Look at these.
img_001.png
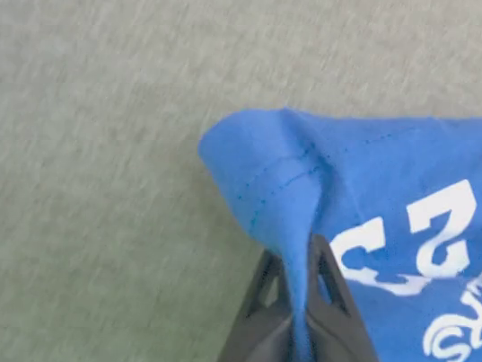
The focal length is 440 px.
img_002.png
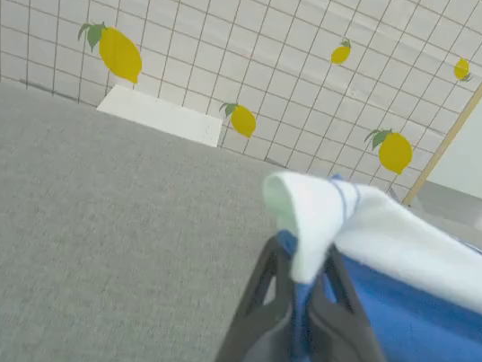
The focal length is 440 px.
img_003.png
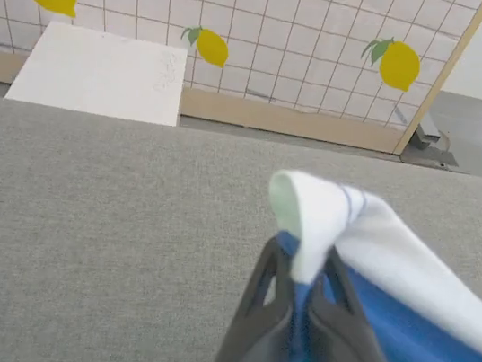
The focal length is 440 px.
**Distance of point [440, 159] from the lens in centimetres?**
Close to 96.1 cm.

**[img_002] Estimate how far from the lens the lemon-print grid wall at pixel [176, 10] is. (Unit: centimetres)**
About 79.7 cm.

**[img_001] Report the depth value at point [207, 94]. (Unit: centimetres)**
Estimated at 12.6 cm.

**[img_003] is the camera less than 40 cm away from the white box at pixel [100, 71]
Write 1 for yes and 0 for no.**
0

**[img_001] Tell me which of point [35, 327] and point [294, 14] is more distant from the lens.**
Point [294, 14] is the more distant one.

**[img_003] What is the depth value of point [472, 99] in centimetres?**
113.4 cm, roughly.

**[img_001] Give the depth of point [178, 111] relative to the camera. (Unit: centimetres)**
Around 12.4 cm.

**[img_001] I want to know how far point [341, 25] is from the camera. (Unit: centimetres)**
Point [341, 25] sits about 13.8 cm away.

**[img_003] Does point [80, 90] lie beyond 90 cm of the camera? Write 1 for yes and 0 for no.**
0

